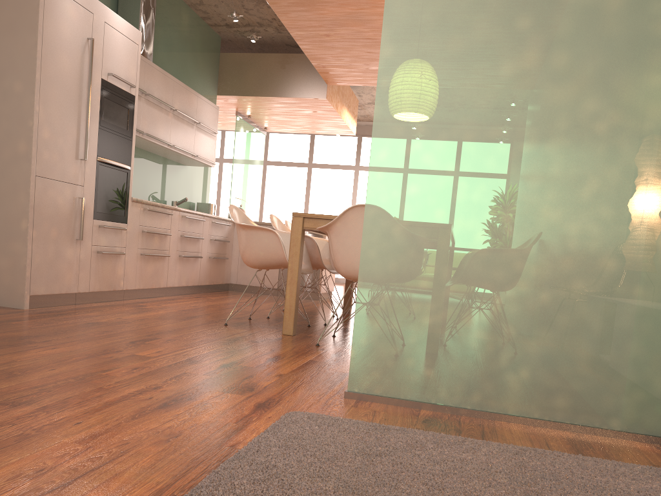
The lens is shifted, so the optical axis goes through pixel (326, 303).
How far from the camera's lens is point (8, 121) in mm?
3792

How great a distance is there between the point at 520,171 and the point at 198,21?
6.40 meters

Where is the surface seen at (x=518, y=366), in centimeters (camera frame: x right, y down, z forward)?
(70, 23, 208)

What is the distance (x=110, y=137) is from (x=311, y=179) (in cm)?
784

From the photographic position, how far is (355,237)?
3336 millimetres

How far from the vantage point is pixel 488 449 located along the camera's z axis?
5.54 feet

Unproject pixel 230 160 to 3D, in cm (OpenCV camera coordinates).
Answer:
(-212, -314, 1254)

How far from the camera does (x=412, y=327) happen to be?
7.08 ft

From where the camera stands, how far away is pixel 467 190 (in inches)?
82.0

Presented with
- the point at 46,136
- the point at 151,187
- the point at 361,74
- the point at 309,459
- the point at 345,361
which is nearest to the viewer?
the point at 309,459

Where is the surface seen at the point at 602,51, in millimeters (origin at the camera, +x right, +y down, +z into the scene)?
(947, -863, 1953)

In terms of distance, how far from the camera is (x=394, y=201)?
2144 mm

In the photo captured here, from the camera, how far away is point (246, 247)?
3959 mm

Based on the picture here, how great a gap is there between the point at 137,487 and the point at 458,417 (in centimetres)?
123

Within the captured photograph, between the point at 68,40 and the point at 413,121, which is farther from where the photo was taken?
the point at 68,40

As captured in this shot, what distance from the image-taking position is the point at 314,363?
9.42ft

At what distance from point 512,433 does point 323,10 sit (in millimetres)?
4598

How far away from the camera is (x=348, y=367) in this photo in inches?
113

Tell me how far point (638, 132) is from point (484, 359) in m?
0.94

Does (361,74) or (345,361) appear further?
(361,74)

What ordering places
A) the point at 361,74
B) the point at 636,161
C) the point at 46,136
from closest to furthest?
1. the point at 636,161
2. the point at 46,136
3. the point at 361,74

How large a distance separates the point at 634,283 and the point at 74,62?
3.90m

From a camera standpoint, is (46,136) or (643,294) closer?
(643,294)
